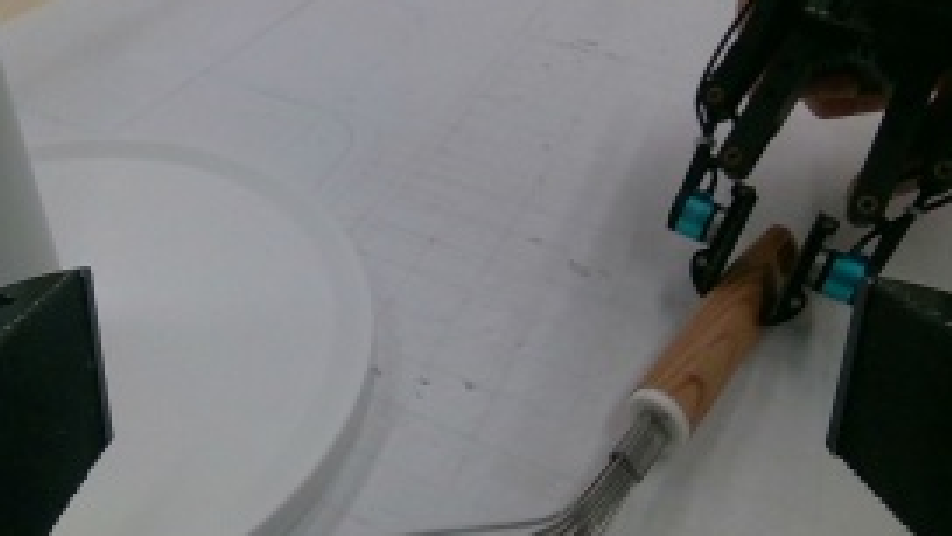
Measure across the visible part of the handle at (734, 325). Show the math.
Actual span ≈ 2.0 cm
Edge pixels: (702, 301), (755, 341)
Span in pixels = √((755 − 702)² + (341 − 301)²) = 66 px
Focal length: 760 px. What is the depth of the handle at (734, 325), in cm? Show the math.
Depth = focal length × actual span ÷ span in pixels = 760 × 2.0 ÷ 66 = 23.0 cm
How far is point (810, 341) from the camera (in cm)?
26.6
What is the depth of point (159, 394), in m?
0.22
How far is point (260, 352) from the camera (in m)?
0.23
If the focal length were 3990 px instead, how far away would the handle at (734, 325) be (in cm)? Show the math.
Depth = focal length × actual span ÷ span in pixels = 3990 × 2.0 ÷ 66 = 120.9 cm
